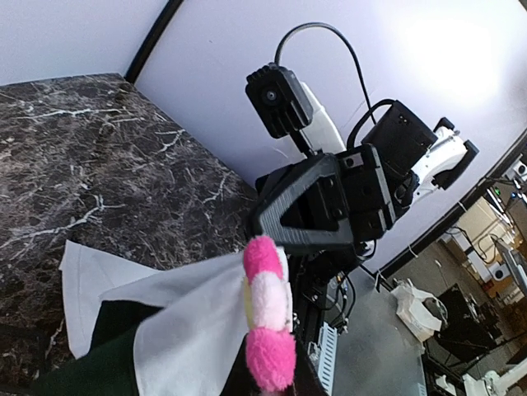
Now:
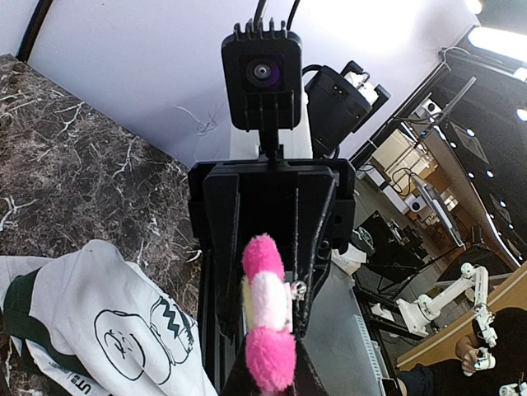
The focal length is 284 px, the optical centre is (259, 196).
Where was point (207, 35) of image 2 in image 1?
[309, 82]
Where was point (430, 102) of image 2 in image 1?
[520, 164]
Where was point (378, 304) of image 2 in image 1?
[443, 376]
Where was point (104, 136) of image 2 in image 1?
[200, 164]
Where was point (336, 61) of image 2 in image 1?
[431, 117]
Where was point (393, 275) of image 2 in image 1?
[462, 354]
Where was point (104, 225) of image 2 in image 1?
[186, 244]
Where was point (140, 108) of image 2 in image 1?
[238, 145]
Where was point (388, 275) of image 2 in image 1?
[457, 353]
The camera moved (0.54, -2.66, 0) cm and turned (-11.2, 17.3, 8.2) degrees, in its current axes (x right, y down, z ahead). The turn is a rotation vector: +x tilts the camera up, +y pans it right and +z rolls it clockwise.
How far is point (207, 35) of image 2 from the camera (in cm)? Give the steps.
Match in image 1: (309, 82)
Lens distortion: too large to triangulate
Depth by eye ≈ 61.1 cm
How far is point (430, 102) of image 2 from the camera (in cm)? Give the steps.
Match in image 1: (520, 164)
Lens distortion: too large to triangulate
Depth by eye ≈ 71.2 cm
